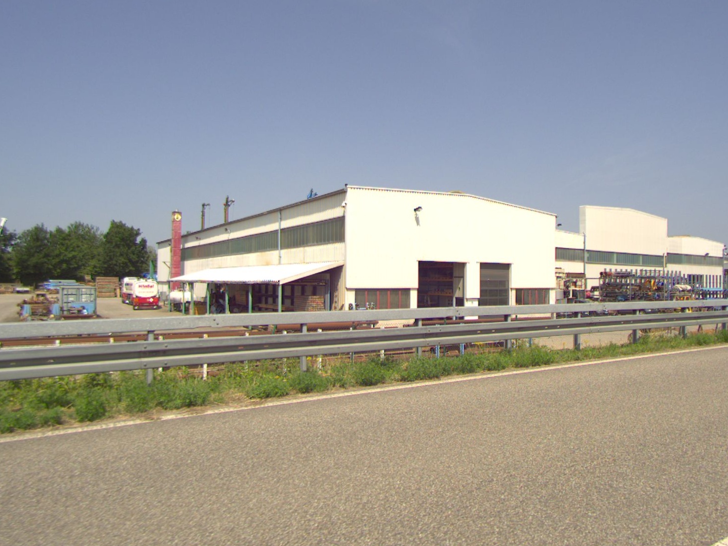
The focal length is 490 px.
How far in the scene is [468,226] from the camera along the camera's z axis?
3472 cm

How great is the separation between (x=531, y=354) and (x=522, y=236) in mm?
31960

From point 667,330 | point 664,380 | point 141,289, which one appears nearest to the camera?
point 664,380

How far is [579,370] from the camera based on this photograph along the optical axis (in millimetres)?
7077

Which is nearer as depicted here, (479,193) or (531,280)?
(479,193)

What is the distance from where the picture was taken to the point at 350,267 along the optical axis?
95.6 feet

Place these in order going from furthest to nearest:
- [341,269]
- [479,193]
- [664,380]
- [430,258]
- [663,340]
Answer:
[430,258] → [479,193] → [341,269] → [663,340] → [664,380]

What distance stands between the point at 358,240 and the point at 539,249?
1765cm

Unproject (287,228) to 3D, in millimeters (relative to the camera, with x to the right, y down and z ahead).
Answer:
(-5629, -3125, 35701)

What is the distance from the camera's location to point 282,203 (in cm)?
3610

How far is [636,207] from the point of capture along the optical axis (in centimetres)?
6565

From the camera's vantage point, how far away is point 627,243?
211ft

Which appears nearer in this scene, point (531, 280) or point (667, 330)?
point (667, 330)

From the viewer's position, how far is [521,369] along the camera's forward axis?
715 cm

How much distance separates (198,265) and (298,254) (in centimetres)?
2096

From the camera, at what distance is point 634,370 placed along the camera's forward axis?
23.6 ft

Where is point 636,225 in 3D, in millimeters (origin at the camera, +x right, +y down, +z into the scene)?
(36927, -6208, 65535)

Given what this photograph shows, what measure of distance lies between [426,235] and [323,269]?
752cm

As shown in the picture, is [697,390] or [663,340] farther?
[663,340]

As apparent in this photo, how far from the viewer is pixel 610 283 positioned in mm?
53305

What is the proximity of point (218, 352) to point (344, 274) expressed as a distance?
75.4 ft

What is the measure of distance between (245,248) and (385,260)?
16673mm

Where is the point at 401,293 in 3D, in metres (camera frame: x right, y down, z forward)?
(2.40, 1.26, 31.52)
